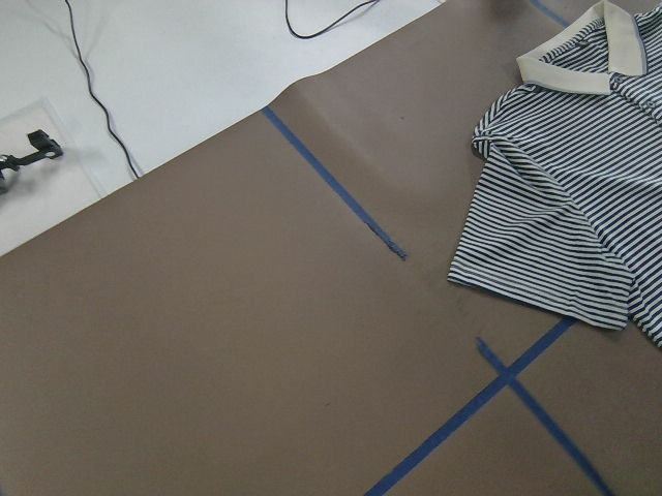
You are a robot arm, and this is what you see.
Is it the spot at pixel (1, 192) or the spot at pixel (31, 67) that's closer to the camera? The spot at pixel (1, 192)
